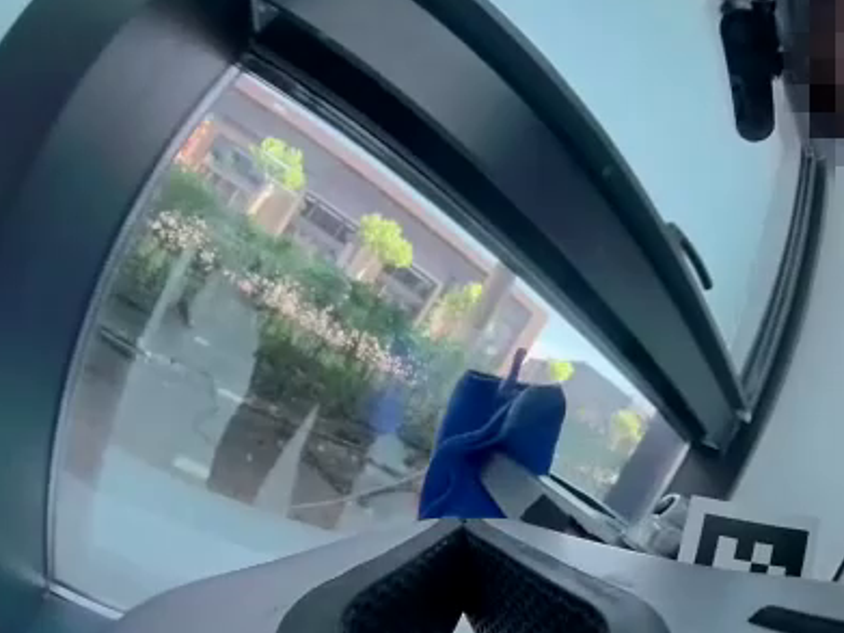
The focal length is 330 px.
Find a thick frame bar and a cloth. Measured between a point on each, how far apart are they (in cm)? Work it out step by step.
Thick frame bar: pixel (471, 137), depth ~ 19.2 cm
Cloth: pixel (493, 441), depth ~ 20.0 cm
Gap in the image plane ~ 20.0 cm
Depth gap = 20.0 - 19.2 = 0.8 cm
Total distance = sqrt(gap in the image plane**2 + depth gap**2) = sqrt(20.0**2 + 0.8**2) = 20.0 cm
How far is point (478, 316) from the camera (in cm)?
35.5
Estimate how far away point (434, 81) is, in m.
0.171
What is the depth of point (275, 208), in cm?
24.1
